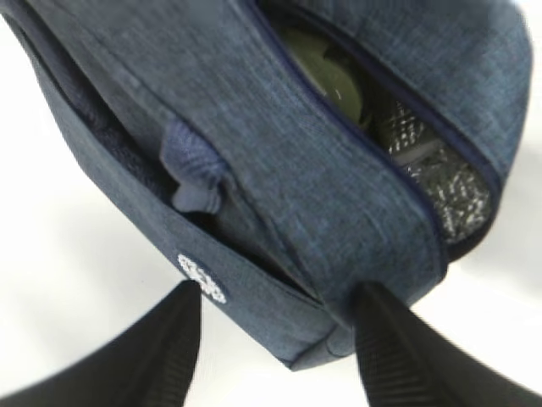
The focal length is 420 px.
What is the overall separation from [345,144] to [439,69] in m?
0.047

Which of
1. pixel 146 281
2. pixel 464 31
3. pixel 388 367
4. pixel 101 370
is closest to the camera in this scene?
pixel 101 370

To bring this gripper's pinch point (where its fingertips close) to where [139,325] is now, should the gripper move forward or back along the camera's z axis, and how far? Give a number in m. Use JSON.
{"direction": "back", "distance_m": 0.033}

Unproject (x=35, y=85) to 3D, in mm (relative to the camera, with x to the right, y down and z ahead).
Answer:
(-184, -81, 328)

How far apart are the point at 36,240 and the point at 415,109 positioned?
10.09 inches

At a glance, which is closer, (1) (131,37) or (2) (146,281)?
(1) (131,37)

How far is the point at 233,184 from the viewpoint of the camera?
98 millimetres

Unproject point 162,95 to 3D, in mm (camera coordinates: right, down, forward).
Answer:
(-26, -22, 98)

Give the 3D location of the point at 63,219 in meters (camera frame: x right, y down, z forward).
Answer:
(-0.141, 0.020, 0.284)

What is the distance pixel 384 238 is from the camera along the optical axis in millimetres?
112

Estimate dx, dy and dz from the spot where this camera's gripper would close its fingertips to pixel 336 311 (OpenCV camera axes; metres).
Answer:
(0.015, -0.002, -0.004)

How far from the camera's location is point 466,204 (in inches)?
5.65

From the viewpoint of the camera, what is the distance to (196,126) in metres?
0.097

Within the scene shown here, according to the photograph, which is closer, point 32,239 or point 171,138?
point 171,138

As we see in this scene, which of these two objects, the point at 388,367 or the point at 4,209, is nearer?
the point at 388,367

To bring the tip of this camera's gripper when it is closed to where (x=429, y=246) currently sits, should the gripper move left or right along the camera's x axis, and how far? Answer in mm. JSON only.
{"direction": "right", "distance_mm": 43}

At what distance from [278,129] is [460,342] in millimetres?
207

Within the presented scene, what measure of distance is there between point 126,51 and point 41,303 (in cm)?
22.3

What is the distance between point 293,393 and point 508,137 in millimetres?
179

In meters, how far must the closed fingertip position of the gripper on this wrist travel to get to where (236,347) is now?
0.141

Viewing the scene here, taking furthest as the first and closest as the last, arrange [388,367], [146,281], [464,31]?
[146,281]
[464,31]
[388,367]

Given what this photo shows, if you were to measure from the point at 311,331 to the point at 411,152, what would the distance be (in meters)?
0.082

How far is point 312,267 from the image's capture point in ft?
0.344

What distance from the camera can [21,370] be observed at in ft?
0.817

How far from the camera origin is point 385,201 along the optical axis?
0.366ft

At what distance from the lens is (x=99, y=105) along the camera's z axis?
0.550 feet

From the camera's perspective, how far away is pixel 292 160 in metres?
0.104
